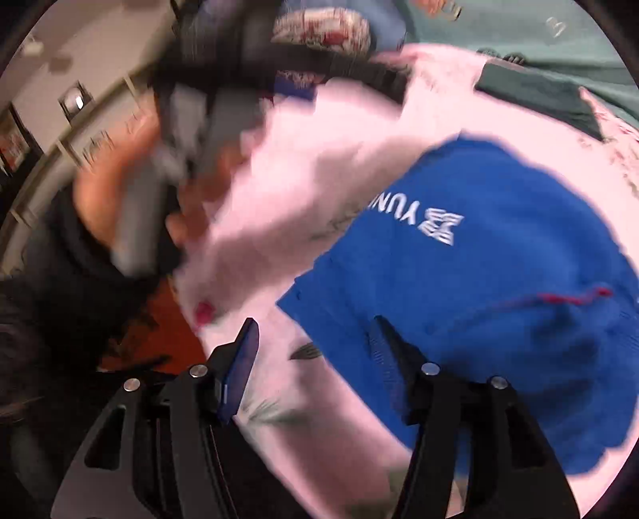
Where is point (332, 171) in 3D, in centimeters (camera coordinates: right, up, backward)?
(1.8, 10.1, -26.5)

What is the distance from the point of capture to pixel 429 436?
0.148 feet

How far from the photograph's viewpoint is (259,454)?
112 millimetres

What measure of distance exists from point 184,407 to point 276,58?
0.133 meters

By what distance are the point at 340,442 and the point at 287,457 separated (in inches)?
1.29

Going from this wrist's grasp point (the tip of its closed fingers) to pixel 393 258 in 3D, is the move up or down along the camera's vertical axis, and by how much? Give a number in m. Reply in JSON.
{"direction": "up", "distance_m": 0.038}

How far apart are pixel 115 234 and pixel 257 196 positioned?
195mm

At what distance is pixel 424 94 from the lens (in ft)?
1.058

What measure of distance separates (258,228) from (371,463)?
0.705 feet

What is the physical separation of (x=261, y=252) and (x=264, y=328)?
75 mm

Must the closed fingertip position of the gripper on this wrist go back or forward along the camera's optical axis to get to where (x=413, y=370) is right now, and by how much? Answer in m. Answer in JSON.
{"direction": "back", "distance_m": 0.055}

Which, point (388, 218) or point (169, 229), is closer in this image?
point (169, 229)

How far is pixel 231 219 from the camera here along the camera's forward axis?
0.262 m

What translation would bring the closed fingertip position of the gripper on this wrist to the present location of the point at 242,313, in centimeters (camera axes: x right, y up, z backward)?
(-5.7, -0.3, -4.7)

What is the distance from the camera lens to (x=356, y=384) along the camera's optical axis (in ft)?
0.383

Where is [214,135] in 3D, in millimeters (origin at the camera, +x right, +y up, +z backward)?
(-54, 66, -110)

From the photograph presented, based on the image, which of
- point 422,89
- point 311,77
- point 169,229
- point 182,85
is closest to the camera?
point 182,85

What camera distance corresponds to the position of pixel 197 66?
6.7cm

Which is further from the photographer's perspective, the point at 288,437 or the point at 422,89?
the point at 422,89

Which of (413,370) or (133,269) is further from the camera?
(133,269)

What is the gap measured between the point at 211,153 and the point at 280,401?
0.146 m

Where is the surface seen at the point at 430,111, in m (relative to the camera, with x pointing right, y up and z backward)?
(0.169, 0.222, -0.287)

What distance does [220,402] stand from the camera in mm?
64

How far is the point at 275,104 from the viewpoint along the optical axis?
48.6cm

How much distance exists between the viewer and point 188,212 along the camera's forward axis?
123mm

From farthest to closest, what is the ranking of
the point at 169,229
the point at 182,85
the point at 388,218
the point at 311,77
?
the point at 388,218, the point at 169,229, the point at 311,77, the point at 182,85

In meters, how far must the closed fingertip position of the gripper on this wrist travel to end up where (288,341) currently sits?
0.032
